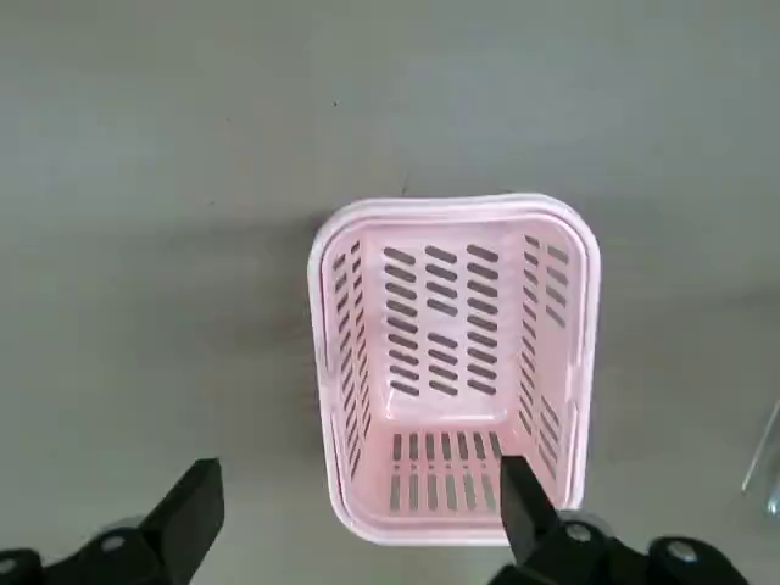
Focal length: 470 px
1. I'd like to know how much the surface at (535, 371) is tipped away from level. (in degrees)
86
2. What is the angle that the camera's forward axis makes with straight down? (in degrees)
15
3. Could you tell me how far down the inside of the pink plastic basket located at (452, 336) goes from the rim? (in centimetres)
15
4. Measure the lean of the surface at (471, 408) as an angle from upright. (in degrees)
89
